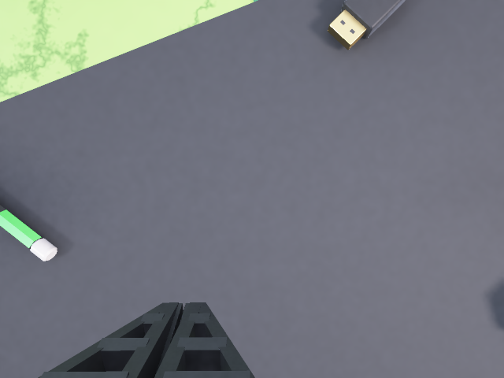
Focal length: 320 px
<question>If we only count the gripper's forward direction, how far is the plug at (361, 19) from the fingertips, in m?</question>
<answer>0.101</answer>
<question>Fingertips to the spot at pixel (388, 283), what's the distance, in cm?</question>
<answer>11.2</answer>
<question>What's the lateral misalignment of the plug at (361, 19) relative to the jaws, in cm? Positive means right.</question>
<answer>7.1</answer>
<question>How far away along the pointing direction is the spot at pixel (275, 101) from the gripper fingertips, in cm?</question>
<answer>10.0</answer>
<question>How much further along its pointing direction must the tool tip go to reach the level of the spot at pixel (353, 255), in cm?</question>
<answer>6.8</answer>
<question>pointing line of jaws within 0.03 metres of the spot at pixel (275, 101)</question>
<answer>No.</answer>
